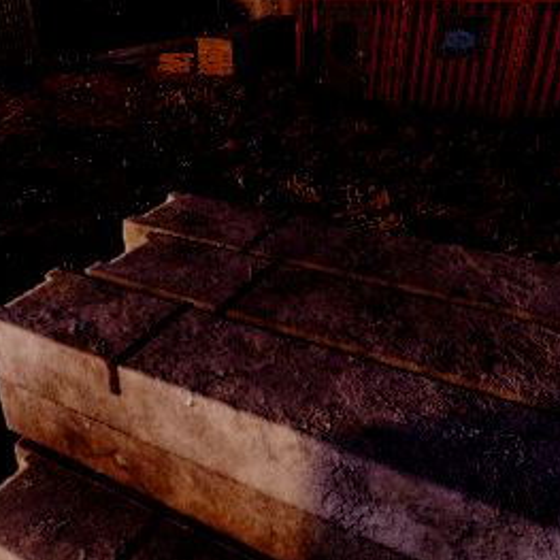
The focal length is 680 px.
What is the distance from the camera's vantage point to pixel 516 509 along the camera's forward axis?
2.22 meters

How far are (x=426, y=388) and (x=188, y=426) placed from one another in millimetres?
949

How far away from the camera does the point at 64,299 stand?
3.31 meters

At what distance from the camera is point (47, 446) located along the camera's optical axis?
3.40 meters

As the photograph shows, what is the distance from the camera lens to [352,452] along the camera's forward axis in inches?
94.8

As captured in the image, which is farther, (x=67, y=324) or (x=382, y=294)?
(x=382, y=294)

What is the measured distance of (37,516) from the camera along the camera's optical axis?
9.84 feet

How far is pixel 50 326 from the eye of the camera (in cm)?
308

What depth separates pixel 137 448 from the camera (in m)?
3.02

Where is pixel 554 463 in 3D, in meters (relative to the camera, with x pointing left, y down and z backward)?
(-0.89, 0.62, -2.41)

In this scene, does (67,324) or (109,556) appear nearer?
(109,556)

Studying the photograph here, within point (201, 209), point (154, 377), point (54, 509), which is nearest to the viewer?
point (154, 377)

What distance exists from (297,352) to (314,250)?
100 cm

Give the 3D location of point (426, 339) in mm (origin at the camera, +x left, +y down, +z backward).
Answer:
(-602, 274, -3064)

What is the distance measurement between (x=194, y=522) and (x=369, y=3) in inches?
605

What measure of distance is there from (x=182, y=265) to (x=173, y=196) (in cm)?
101

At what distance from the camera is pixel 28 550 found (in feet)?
9.25

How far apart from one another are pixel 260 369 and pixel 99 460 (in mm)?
1042

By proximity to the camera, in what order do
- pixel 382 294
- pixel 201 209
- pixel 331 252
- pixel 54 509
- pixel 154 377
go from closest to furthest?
pixel 154 377, pixel 54 509, pixel 382 294, pixel 331 252, pixel 201 209

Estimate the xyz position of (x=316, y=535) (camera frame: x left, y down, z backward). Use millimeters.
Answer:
(-131, 1021, -2682)

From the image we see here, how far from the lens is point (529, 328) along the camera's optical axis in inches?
124

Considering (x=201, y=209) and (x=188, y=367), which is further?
(x=201, y=209)

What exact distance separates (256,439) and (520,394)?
1004 millimetres
